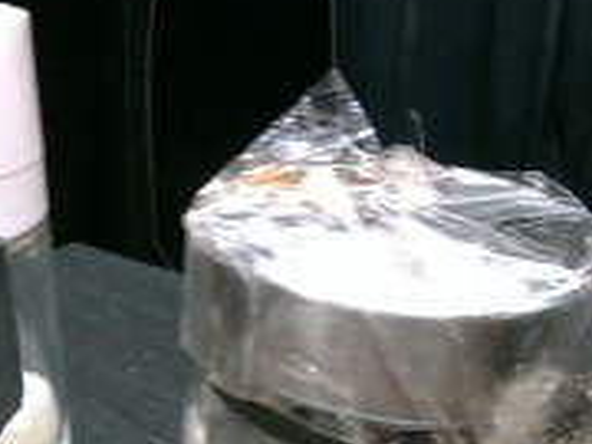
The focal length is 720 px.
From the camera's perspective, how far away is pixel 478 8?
175.4 cm

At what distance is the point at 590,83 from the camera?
185.8 centimetres

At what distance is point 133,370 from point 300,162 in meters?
0.191

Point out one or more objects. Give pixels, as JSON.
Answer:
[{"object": "glass jar", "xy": [386, 363]}]

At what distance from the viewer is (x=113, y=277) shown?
0.342 metres

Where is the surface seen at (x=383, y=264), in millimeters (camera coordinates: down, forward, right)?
(5, 77, 9)

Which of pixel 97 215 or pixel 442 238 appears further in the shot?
pixel 97 215

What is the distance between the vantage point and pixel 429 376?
7.3 centimetres

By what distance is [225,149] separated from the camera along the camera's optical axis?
1452mm

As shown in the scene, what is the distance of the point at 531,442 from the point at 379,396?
17 millimetres

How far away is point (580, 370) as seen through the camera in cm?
7.8

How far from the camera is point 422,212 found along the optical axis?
3.47 inches

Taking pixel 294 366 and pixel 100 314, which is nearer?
pixel 294 366

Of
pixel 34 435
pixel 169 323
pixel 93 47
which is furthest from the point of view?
pixel 93 47

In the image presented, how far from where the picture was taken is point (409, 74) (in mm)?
1449

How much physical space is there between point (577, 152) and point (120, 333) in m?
1.836

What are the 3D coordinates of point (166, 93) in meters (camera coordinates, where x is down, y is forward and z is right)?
(-0.266, 1.475, -0.269)

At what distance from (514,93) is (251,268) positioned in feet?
6.618
